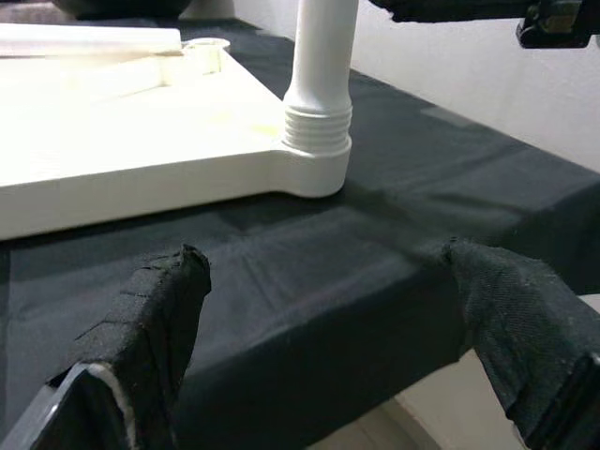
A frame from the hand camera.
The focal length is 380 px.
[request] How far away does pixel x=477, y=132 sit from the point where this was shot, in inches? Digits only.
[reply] 17
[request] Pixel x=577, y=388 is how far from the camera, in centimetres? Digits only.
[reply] 6
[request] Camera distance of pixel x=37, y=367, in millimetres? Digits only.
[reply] 174
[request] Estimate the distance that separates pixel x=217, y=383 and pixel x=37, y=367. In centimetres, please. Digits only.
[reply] 8
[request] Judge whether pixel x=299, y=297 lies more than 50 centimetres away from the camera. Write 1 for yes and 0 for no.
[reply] 0
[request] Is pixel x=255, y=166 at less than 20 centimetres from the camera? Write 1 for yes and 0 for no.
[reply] 0
